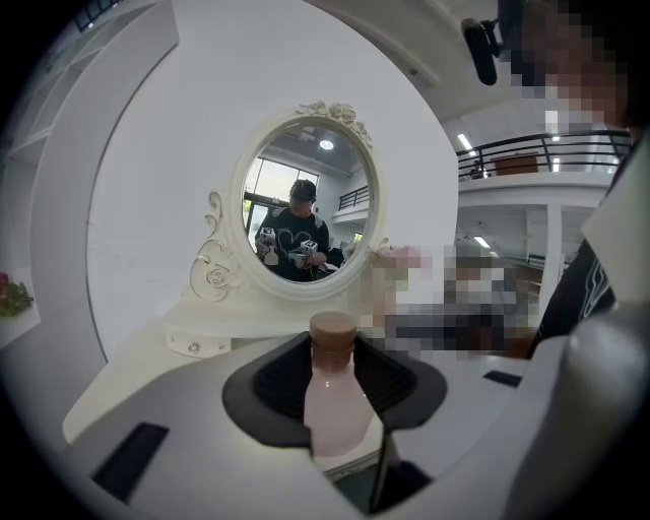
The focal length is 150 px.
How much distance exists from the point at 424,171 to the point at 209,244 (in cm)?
96.2

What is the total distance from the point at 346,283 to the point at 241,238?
367mm

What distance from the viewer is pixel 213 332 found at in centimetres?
27.4

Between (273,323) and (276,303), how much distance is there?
72 millimetres

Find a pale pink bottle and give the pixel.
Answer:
(335, 406)

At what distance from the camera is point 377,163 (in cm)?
51.0

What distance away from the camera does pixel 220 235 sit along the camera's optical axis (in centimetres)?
36.2

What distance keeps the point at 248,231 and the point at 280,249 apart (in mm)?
113

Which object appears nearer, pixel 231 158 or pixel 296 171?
pixel 231 158

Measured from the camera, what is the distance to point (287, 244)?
0.480 m

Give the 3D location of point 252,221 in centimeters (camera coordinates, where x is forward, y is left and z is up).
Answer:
(41.2, 21.6, 10.9)

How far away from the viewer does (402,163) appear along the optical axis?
0.570 m

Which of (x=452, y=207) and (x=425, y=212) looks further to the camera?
(x=452, y=207)

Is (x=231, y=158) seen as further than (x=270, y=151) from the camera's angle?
No

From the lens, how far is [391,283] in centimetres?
52.4

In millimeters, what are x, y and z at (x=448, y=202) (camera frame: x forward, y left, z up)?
(802, -782, 366)

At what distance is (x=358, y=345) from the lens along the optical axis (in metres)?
0.093

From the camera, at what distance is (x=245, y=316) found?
0.389 m
